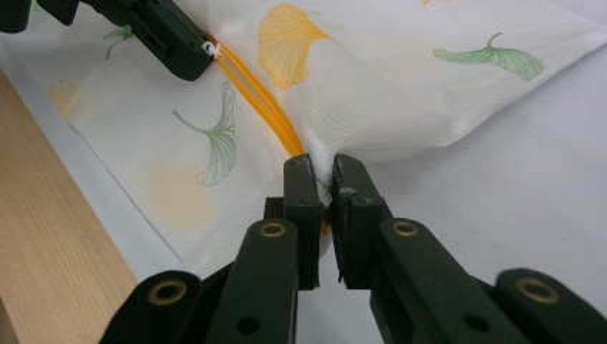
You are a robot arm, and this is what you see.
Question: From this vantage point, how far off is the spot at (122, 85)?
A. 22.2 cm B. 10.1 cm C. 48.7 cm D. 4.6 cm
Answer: A.

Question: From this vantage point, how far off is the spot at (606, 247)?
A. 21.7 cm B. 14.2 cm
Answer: B.

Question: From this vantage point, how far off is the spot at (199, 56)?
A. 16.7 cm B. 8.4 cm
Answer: A.

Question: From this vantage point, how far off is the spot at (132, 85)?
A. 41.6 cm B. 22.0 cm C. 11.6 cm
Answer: B.

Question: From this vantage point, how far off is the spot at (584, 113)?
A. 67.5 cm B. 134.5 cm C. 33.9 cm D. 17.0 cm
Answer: D.

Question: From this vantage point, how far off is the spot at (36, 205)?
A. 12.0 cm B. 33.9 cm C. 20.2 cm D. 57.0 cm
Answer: C.

